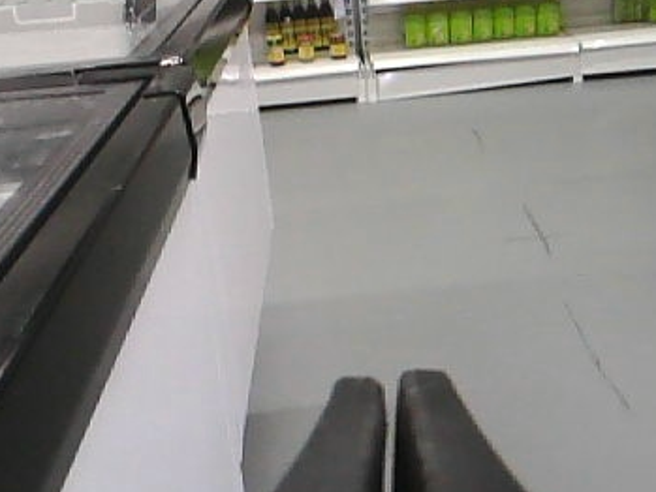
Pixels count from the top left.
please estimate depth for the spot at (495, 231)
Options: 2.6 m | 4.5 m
2.6 m
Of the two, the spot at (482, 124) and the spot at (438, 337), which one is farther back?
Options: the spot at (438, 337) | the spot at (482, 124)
the spot at (482, 124)
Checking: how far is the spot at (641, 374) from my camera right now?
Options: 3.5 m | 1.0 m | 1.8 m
1.8 m
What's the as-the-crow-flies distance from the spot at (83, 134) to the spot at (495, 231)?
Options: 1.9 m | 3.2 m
1.9 m
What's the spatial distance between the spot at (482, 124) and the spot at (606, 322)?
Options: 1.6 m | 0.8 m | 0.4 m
1.6 m
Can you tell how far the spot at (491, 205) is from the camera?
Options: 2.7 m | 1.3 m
2.7 m
